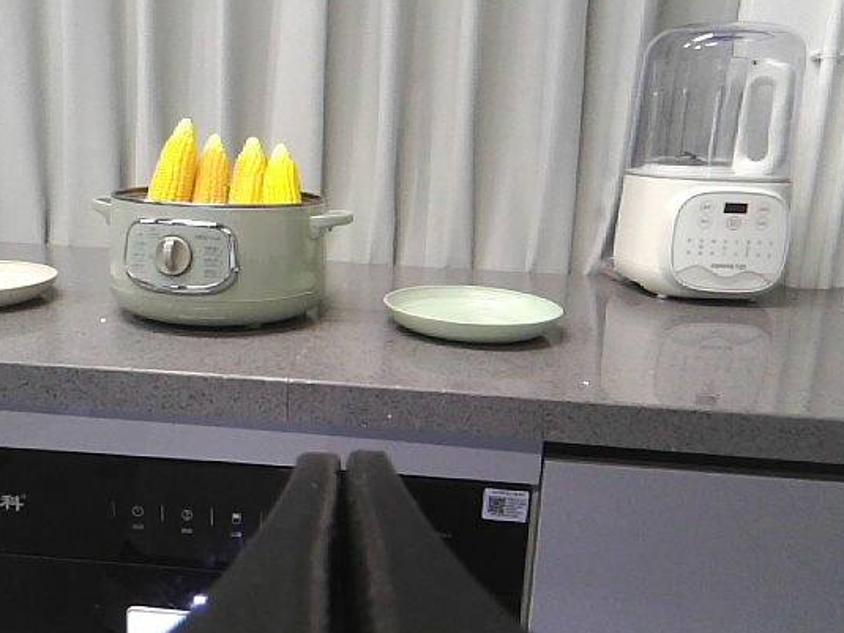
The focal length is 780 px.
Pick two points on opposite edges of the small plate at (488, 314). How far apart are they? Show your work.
Real span ≈ 18.2 cm
Edge pixels: (392, 314), (562, 314)
Span in the image = 562 − 392 = 170 px
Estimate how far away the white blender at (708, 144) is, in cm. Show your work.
Real span ≈ 35.9 cm
Edge pixels: (696, 295), (719, 23)
Span in the image = √((719 − 696)² + (295 − 23)²) = 273 px
Depth = focal length × real span / span in the image = 780 × 35.9 / 273 = 102.6 cm
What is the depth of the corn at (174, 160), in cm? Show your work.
Real span ≈ 4.3 cm
Edge pixels: (160, 157), (196, 166)
Span in the image = √((196 − 160)² + (166 − 157)²) = 37 px
Depth = focal length × real span / span in the image = 780 × 4.3 / 37 = 90.6 cm
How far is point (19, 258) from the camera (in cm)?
121.2
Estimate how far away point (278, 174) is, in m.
0.927
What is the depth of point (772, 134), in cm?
104.2
